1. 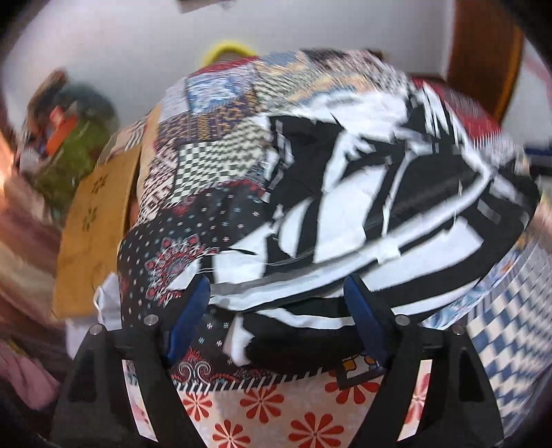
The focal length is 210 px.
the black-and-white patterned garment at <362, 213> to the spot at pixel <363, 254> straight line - 3.2cm
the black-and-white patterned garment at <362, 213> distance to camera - 15.5cm
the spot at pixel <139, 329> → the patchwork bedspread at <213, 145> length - 42.9cm
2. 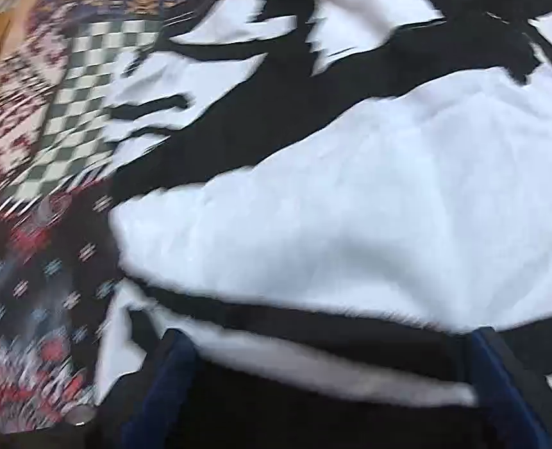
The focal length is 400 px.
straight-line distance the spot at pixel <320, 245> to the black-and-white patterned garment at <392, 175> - 3.0cm
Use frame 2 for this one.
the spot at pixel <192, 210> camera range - 13.0cm
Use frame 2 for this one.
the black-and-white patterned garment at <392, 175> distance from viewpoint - 11.3cm
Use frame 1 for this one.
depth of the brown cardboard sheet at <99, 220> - 39.8cm
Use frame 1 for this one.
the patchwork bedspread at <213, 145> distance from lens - 42.7cm
